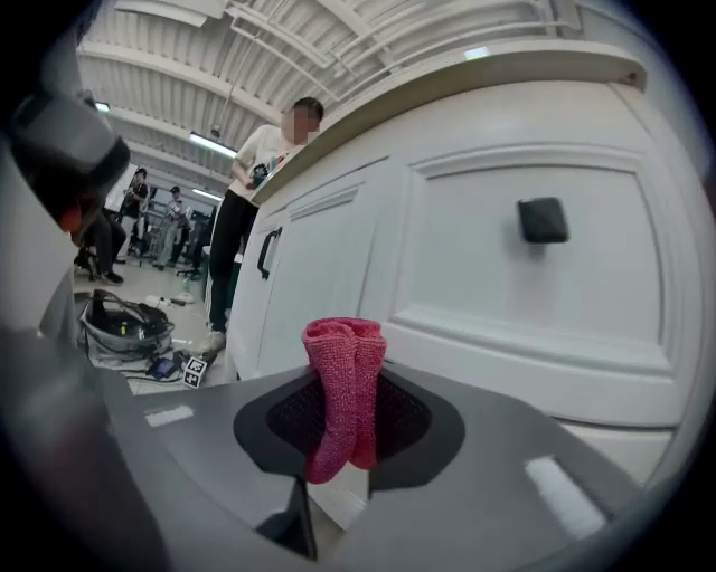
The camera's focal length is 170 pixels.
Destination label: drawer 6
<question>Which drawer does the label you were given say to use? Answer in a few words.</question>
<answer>Drawer 6</answer>
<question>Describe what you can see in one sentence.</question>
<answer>A pair of pinkish-red socks is held in my gripper in front of a white cabinet, with people and a bag of equipment in the room behind.</answer>
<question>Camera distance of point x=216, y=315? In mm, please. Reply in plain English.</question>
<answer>Point x=216, y=315 lies at roughly 769 mm from the camera.</answer>
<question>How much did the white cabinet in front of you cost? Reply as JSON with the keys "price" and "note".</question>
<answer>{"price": null, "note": "The cabinet's price can't be told from a photo."}</answer>
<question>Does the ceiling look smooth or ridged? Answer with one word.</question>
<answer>Ridged</answer>
